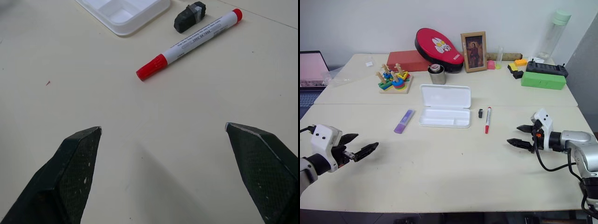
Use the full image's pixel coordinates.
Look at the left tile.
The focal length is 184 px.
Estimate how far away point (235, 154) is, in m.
0.093
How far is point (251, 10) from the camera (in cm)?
22.1
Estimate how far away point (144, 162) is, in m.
0.156
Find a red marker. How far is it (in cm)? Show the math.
Location: (190, 44)
Edges: (137, 76), (241, 12)
Size in the image = √((241 − 137)² + (76 − 12)²) = 122 px
Physical size ≈ 13.8 cm
Distance = focal length × physical size / size in the image = 184 × 13.8 / 122 = 20.8 cm
